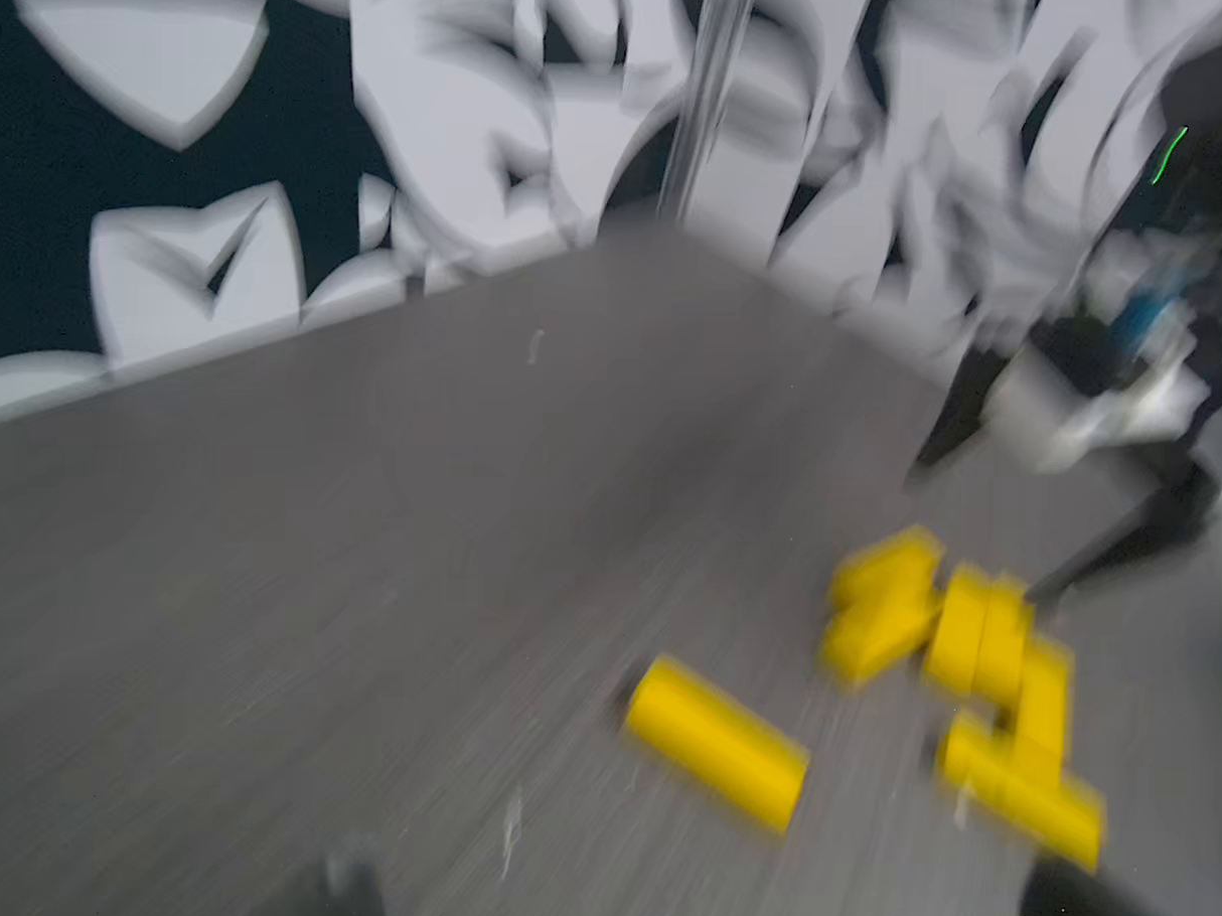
A gripper closing on the yellow building block near column 681, row 716 needs an opening of about 4 centimeters.
The yellow building block near column 681, row 716 has a depth from the camera of 32 centimeters.
